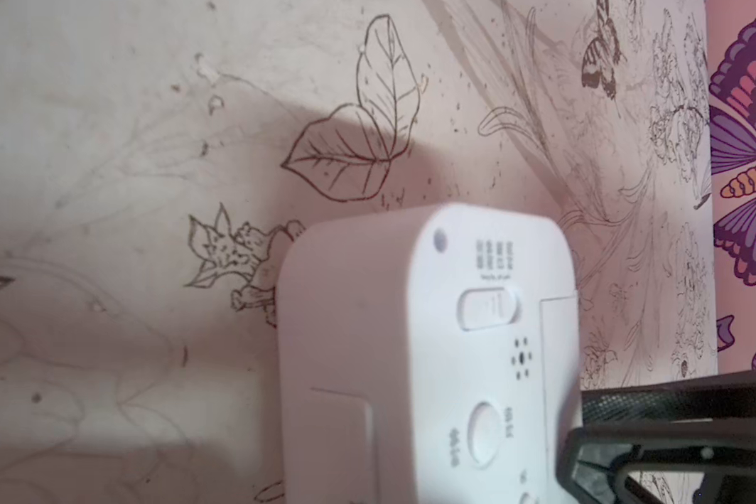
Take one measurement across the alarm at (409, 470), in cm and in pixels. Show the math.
Actual size ≈ 6.7 cm
Edge pixels: (285, 476), (554, 464)
Size in the image = √((554 − 285)² + (476 − 464)²) = 269 px
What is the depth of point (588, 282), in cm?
27.1
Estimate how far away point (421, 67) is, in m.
0.164
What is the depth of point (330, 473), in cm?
9.8
